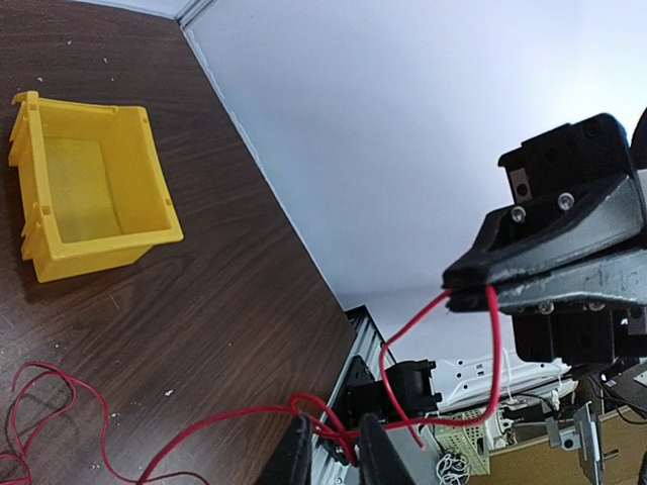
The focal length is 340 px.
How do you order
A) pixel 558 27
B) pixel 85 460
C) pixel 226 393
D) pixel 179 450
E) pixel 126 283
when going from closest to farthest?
pixel 85 460, pixel 179 450, pixel 126 283, pixel 226 393, pixel 558 27

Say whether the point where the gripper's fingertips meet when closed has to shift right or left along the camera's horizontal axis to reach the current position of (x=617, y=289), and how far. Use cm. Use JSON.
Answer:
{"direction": "right", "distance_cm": 8.6}

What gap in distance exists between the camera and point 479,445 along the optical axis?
897 millimetres

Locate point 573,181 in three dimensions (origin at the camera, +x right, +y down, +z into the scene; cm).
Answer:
(9.7, -2.9, 11.2)

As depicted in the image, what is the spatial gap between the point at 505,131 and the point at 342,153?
0.935 feet

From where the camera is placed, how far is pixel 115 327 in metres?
0.254

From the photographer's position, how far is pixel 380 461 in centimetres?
6.6

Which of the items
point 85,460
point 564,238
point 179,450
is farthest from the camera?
point 179,450

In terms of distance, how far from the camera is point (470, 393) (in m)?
0.398

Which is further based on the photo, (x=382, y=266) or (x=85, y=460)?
(x=382, y=266)

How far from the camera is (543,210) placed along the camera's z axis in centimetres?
10.8

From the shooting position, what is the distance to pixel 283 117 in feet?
1.907

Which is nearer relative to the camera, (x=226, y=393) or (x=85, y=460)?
(x=85, y=460)

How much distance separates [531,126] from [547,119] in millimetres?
33

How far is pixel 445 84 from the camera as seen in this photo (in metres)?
0.487

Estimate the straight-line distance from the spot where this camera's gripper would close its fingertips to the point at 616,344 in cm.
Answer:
12.0

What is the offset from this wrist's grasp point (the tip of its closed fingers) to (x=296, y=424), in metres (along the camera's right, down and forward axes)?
(-0.011, -0.006, -0.009)

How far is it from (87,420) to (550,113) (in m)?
0.708

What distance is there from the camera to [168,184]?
1.225 feet

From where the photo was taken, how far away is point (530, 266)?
7.3 cm

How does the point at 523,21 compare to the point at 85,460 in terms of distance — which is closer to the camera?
the point at 85,460

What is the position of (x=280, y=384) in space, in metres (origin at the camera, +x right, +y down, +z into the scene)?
(-0.065, 0.166, 0.405)

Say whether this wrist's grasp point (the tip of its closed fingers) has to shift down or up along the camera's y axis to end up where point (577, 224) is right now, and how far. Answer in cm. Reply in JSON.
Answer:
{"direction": "up", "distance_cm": 6.1}

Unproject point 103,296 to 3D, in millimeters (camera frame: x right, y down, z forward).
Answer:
(-204, 39, 255)

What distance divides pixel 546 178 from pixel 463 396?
0.365 m

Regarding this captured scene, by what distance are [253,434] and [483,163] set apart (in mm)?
523

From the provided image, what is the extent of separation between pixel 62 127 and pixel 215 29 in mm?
437
